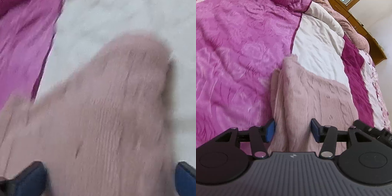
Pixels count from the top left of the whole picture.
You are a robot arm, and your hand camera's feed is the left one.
Prompt: Can you tell how far the point at (121,158) is from the camera (inches)?
Response: 5.5 inches.

Prompt: What's the camera depth reading for the point at (99,159) (inches)?
Response: Close to 5.5 inches.

Prompt: In three-dimensional space, how far apart are the point at (91,38) and the point at (121,180) (inches)?
Response: Roughly 10.3 inches.

Prompt: closer to camera: the point at (91,38) or the point at (121,180)?
Response: the point at (121,180)

Prompt: How far apart are the point at (99,159) and the point at (121,158) in real space, point to point (inches)?
Response: That's roughly 0.4 inches.

Prompt: Where along the depth axis is the point at (122,143), counting from the camera (inches)?
Response: Estimated at 5.7 inches.

Prompt: Could you check if the point at (49,63) is closer to the camera than 20 inches?
Response: Yes.

